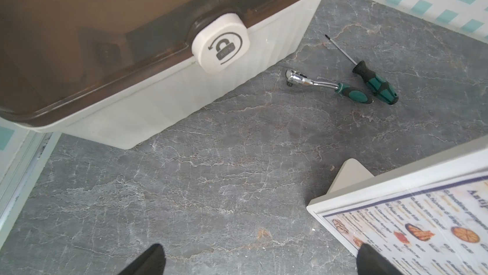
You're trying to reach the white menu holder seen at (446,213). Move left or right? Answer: Should be right.
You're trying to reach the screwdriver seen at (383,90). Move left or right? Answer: Should be right.
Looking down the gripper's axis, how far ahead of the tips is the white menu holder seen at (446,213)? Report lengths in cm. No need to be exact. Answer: Around 4 cm to go.
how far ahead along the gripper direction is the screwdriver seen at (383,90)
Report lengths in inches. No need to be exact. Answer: Approximately 10 in.
